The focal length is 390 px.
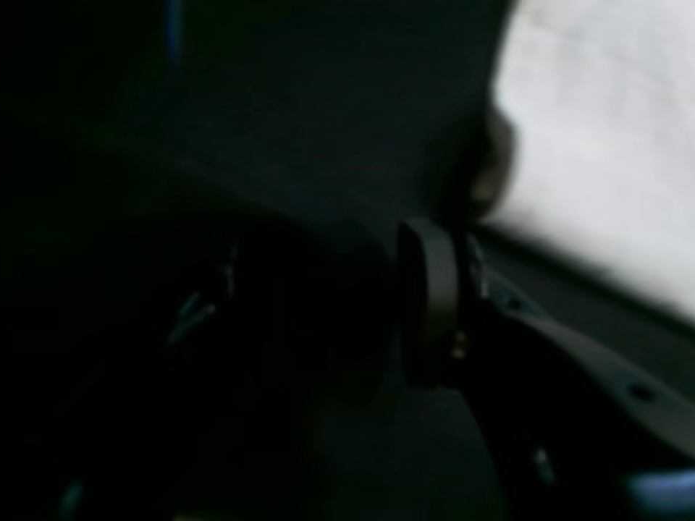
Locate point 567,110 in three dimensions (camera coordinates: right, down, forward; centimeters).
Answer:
(8.2, -5.6, 14.7)

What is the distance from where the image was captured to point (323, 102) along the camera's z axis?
0.129 metres

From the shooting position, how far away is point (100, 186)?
114 millimetres

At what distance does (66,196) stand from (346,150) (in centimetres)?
8.5

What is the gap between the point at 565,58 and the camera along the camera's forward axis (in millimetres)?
144

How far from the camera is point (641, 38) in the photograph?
14.8 centimetres

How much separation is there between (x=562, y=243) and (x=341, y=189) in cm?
8.3

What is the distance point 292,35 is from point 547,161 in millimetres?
99

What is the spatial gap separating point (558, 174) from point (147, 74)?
5.57 inches

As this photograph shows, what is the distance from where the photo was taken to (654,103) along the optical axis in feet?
0.493

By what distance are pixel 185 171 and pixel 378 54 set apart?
0.073 meters

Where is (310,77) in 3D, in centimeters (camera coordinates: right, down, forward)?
(-1.2, -5.9, 12.7)

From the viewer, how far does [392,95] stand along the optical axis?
0.135 meters

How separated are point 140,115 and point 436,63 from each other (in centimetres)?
9.8

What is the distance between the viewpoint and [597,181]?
0.148 metres

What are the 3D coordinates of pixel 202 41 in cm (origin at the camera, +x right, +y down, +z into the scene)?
(-4.3, -6.5, 11.7)

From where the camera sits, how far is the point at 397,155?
0.457 feet

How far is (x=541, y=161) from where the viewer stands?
145 millimetres
